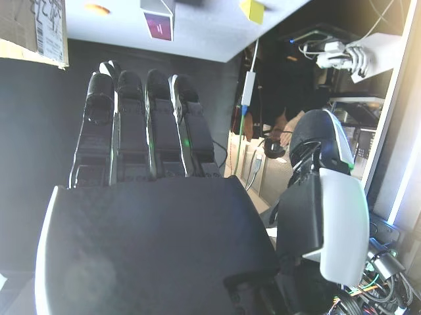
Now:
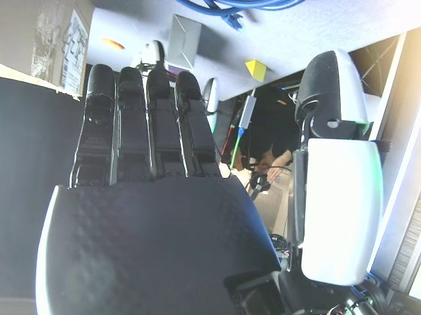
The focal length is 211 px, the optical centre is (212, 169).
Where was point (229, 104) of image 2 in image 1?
[233, 64]
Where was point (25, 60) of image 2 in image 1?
out of view
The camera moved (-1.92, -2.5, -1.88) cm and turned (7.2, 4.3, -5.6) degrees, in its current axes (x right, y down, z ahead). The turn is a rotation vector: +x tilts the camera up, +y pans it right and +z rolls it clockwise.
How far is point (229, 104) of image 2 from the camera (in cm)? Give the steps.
Match in image 1: (233, 64)
Lens distortion: small
Corrected for the turn = (233, 64) rotated by (-7.2, -4.3, 5.6) degrees = (225, 97)
Shift in y = 97 - 104 = -7 px, too small to triangulate
Estimated depth ≈ 107.1 cm
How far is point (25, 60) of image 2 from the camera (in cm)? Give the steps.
Match in image 1: out of view, so can't triangulate
Estimated depth ≈ 16.9 cm
